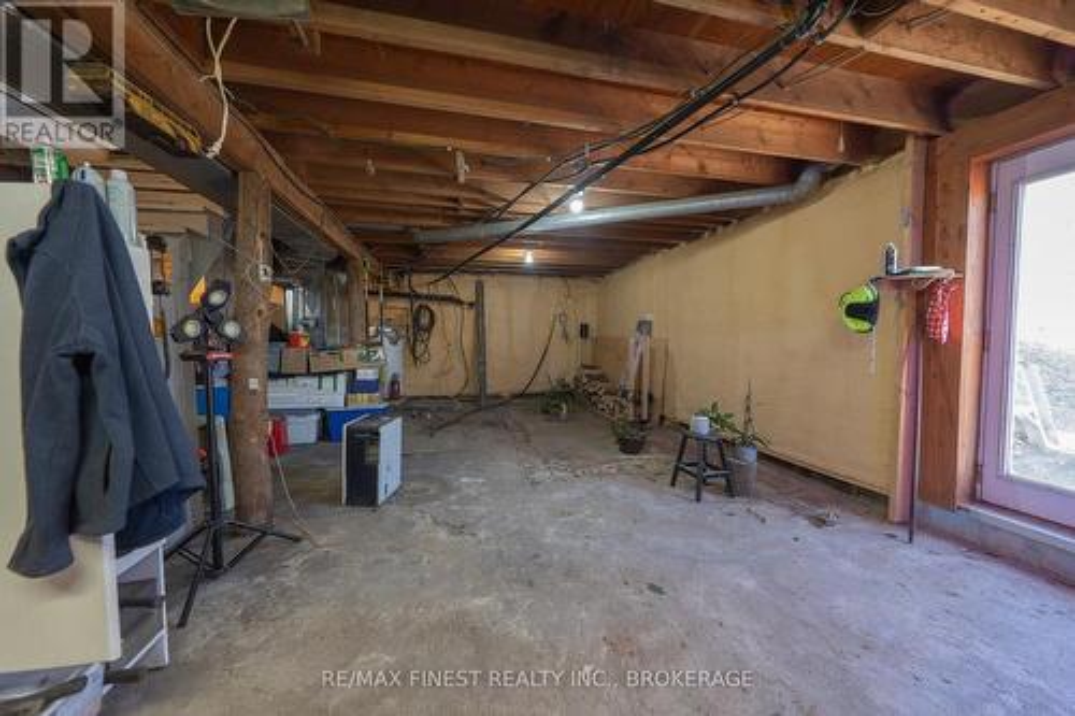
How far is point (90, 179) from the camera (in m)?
1.367
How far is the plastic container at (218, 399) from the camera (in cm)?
386.1
